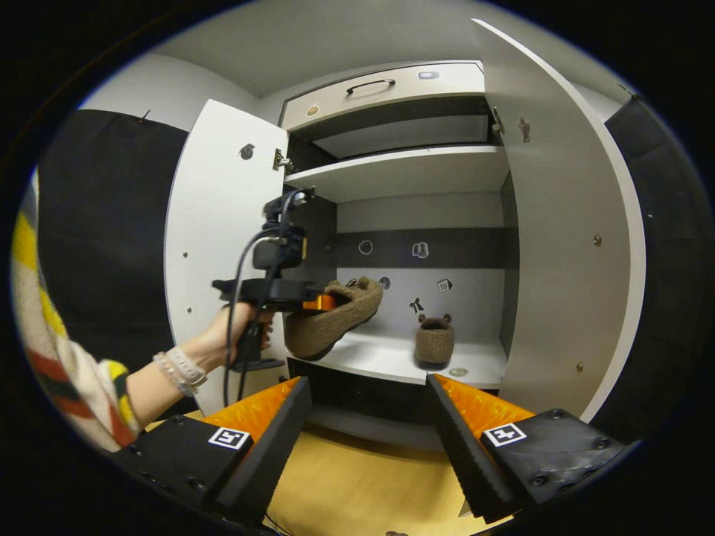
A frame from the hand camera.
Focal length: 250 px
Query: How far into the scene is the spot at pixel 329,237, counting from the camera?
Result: About 28.5in.
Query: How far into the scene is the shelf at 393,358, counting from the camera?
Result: About 18.6in.
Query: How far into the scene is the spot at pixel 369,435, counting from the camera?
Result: About 14.9in.
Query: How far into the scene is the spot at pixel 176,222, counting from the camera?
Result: About 11.3in.
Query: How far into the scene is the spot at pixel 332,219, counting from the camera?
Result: About 28.9in.
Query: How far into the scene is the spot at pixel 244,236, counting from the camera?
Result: About 16.5in.
